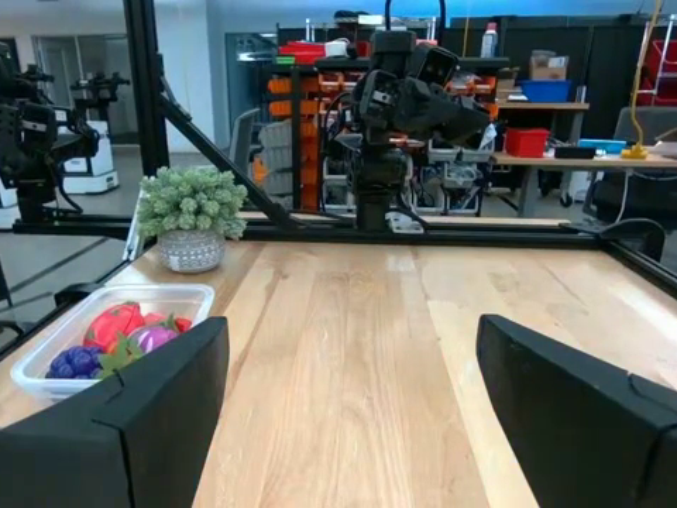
[request] how far away is the spot at 653,55 from the camera in this shot
[reply] Around 453.5 cm.
[request] how far away is the spot at 528,37 from the camera in this shot
[reply] Around 450.9 cm.
[request] how far away is the spot at 480,425 from the camera in this shot
[reply] Around 35.3 cm.
[request] how far away is the spot at 412,43 from the camera in this shot
[reply] Around 61.4 cm.
[request] how far away is the spot at 391,333 from the camera in this shot
[reply] Around 48.1 cm.
[request] how far away is the spot at 463,467 from the camera in this shot
[reply] Around 31.3 cm.
[request] Please report the distance between the lens and the spot at 672,41.
[reply] It's roughly 450.1 cm from the lens.
